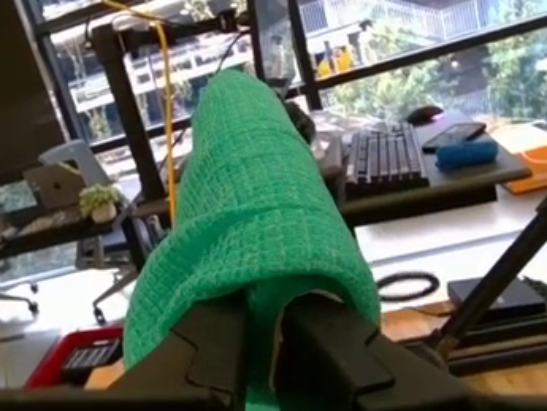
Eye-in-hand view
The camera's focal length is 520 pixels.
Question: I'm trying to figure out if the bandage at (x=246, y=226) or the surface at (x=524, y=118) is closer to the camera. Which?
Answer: the bandage at (x=246, y=226)

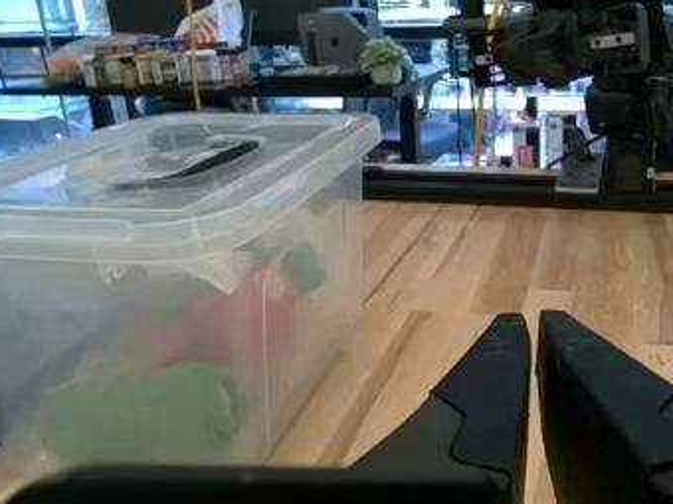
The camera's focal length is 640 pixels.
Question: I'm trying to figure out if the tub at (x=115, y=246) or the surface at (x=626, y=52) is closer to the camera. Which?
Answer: the tub at (x=115, y=246)

